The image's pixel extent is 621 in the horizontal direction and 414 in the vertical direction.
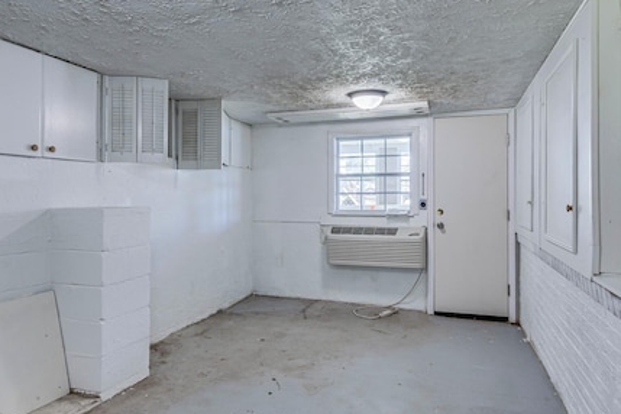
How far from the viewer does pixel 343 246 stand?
4558mm

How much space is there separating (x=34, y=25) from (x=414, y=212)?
11.6 feet

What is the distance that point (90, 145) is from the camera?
2.97m

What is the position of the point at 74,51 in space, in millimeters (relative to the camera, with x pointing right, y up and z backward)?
(-1415, 941, -2501)

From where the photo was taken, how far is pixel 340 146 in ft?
15.6

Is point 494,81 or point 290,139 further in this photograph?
point 290,139

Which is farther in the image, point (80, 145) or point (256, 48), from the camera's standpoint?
point (80, 145)

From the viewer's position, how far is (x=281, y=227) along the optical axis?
505 cm

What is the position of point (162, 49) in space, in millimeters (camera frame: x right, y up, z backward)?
(-876, 943, -2452)

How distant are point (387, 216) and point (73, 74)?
3147mm

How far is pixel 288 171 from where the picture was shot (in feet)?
16.3

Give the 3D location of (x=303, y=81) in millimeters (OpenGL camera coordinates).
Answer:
(-47, 958, -3069)

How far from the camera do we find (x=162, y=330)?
146 inches

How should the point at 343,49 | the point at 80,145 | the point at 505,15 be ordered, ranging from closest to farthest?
the point at 505,15 → the point at 343,49 → the point at 80,145

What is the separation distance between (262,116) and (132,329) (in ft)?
8.40

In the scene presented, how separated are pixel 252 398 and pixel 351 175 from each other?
109 inches

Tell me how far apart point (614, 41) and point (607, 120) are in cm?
34

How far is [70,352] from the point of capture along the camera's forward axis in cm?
266

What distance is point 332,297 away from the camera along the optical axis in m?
4.81

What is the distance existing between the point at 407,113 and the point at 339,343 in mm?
2336

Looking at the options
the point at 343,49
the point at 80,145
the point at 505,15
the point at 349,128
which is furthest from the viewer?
the point at 349,128

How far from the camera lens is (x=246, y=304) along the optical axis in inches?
188

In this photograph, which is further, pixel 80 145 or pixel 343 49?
pixel 80 145
